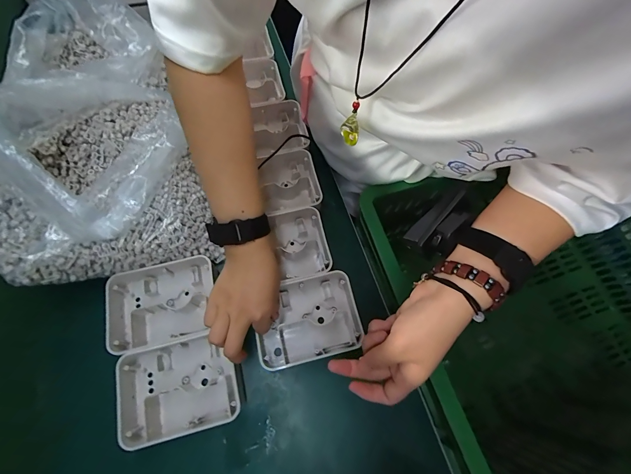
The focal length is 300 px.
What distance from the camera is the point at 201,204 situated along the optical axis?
0.41m

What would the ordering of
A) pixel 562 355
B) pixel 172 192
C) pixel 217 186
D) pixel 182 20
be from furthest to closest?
pixel 562 355, pixel 172 192, pixel 217 186, pixel 182 20

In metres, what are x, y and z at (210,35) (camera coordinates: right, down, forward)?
(-0.084, -0.159, 0.240)

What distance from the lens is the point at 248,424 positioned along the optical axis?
36.4cm

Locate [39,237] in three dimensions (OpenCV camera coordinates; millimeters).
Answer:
(-309, 0, 339)

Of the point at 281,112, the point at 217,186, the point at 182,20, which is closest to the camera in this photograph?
the point at 182,20

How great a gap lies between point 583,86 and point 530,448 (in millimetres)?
643

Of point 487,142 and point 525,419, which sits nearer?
point 487,142

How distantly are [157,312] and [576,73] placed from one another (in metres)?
0.45

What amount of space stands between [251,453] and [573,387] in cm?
82.1

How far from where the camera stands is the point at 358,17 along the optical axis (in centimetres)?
18.5

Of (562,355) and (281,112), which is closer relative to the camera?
(281,112)

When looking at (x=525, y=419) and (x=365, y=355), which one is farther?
(x=525, y=419)

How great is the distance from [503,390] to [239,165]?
31.38 inches

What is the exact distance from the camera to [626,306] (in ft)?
2.37

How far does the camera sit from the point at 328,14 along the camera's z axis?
7.77 inches

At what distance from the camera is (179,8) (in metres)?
0.23

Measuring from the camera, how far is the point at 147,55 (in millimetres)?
451

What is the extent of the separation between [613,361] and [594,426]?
11.36 inches

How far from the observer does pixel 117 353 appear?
34.6cm

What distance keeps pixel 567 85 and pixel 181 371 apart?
439 millimetres

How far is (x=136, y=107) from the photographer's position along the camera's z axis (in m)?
0.45

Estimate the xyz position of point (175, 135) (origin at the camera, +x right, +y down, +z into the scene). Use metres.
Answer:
(-0.188, -0.136, 0.405)
